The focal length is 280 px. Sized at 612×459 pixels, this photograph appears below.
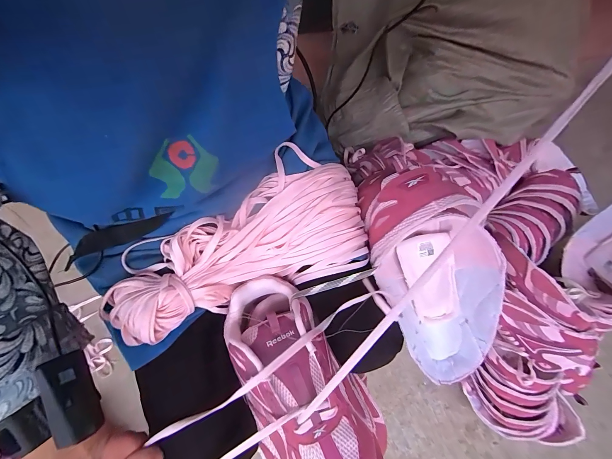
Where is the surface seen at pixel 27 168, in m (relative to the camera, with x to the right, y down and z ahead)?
(-0.187, -0.041, 0.185)

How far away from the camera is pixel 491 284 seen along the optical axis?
0.353 m

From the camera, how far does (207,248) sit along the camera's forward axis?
32.5 cm

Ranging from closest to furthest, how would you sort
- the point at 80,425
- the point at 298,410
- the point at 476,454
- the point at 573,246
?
1. the point at 80,425
2. the point at 298,410
3. the point at 573,246
4. the point at 476,454

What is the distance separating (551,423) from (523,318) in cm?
26.8

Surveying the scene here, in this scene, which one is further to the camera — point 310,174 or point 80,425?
point 310,174

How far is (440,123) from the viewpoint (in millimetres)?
640

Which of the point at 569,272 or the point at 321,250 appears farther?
the point at 569,272

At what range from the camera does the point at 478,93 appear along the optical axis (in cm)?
65.2

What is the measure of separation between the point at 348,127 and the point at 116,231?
1.820 ft

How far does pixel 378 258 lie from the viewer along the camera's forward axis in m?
0.348

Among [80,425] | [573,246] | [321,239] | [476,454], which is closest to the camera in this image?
[80,425]

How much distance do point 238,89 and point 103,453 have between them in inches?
14.07

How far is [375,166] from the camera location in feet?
1.549

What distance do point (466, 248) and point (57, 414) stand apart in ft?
1.486

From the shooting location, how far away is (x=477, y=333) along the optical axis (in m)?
0.377

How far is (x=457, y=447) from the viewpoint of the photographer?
0.717 m

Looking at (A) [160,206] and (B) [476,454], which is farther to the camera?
(B) [476,454]

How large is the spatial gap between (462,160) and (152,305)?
0.728 m

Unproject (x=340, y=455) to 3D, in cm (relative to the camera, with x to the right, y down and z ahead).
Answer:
(3.4, 22.6, 27.5)

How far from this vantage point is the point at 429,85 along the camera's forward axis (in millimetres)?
653

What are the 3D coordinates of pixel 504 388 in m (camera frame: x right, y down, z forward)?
(0.413, 0.331, 0.573)
